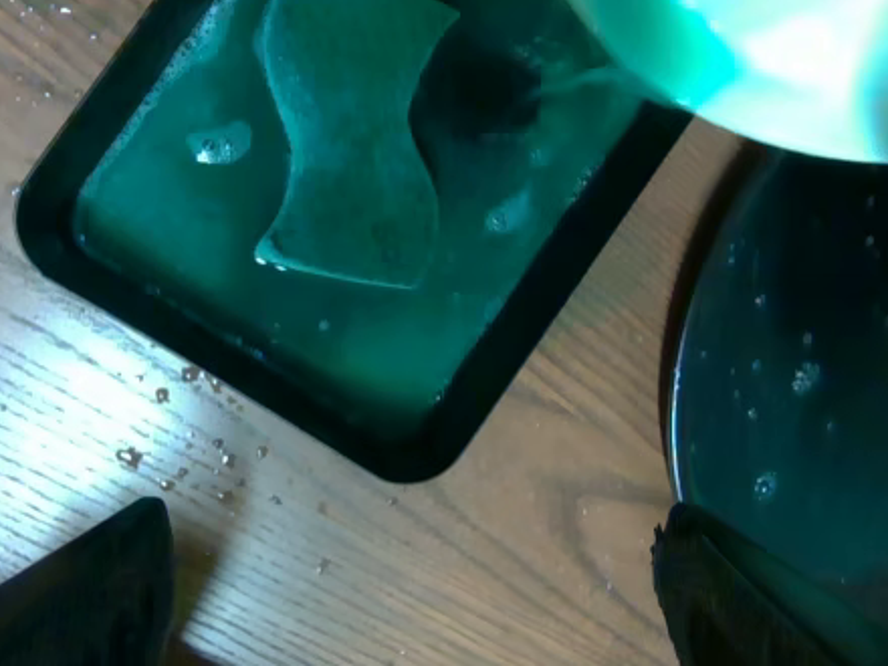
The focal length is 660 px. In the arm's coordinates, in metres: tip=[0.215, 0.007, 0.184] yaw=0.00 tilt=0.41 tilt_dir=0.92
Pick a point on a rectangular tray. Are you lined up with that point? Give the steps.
Rectangular tray: pixel (408, 457)
Going straight down, the gripper lands at: (299, 323)
Gap right in the image ≈ 0.046 m
Gap up in the image ≈ -0.061 m
Image right, in the arm's axes = (cos(yaw), sin(yaw)) = (cos(0.00), sin(0.00)) = (1.000, 0.000)
Image up, in the arm's axes = (-sin(yaw), cos(yaw)) = (0.000, 1.000)
Move = gap right * image right + gap up * image up = 0.046 * (1.000, 0.000) + (-0.061) * (0.000, 1.000) = (0.046, -0.061) m
Target = tip + move = (0.215, 0.007) + (0.046, -0.061) = (0.261, -0.054) m
Distance to move = sqrt(0.046^2 + (-0.061)^2) = 0.076 m
Lined up (within 0.02 m)? 0.076 >= 0.02, so no
